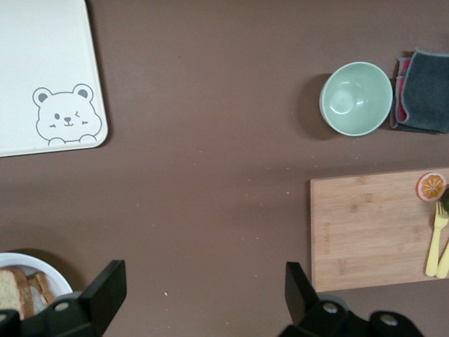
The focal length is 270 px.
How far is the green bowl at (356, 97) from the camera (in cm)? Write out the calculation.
True size ≈ 11.8 cm
Edges: (332, 74), (381, 123)
Size in the image = sqrt((381 - 332)^2 + (123 - 74)^2) = 69 px
Depth = focal length * true size / size in the image = 270 * 11.8 / 69 = 46.2 cm
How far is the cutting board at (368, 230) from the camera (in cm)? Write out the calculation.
True size ≈ 24.5 cm
Edges: (312, 235), (432, 225)
Size in the image = sqrt((432 - 312)^2 + (235 - 225)^2) = 120 px
Depth = focal length * true size / size in the image = 270 * 24.5 / 120 = 55.1 cm
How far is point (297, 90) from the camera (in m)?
0.496
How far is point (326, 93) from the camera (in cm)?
47.6
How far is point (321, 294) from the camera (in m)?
0.550
